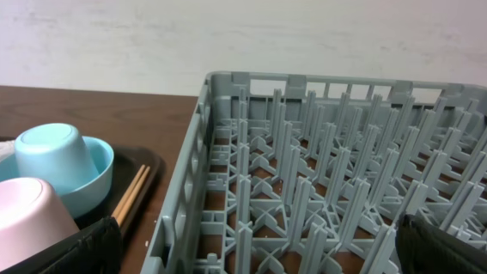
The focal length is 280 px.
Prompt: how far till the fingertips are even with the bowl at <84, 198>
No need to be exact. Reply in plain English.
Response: Looking down the gripper's axis, the fingertips are behind the bowl at <84, 198> by 16 cm.

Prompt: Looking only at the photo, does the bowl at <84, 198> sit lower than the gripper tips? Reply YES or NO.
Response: NO.

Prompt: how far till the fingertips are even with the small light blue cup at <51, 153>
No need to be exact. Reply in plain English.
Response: Looking down the gripper's axis, the fingertips are behind the small light blue cup at <51, 153> by 16 cm.

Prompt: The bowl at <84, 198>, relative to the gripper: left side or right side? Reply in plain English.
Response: Relative to the gripper, the bowl at <84, 198> is on the left.

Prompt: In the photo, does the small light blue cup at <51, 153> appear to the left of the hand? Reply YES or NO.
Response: YES

